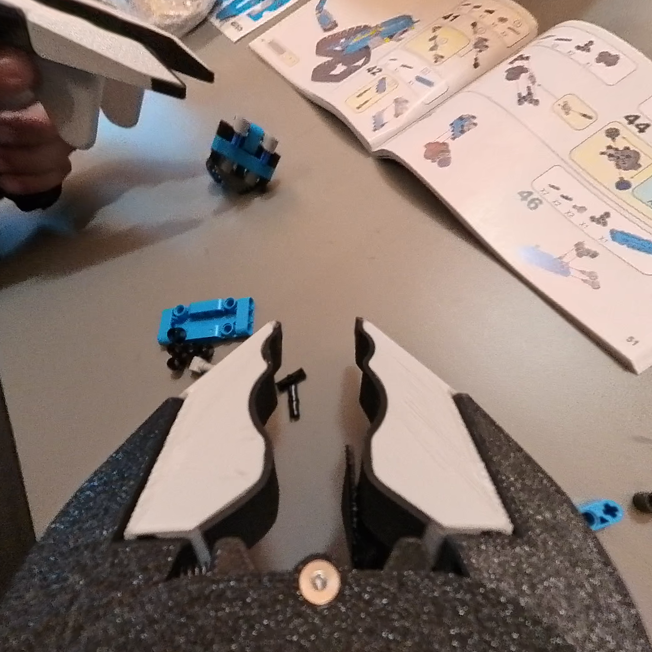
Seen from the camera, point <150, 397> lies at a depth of 19.3 centimeters.
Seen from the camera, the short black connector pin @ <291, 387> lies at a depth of 17.1 centimeters.
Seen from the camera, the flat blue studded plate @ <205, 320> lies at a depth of 20.5 centimeters.
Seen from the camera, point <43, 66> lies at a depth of 19.0 centimeters.
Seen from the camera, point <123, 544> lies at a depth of 5.6 centimeters.
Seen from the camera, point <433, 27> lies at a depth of 25.4 centimeters.
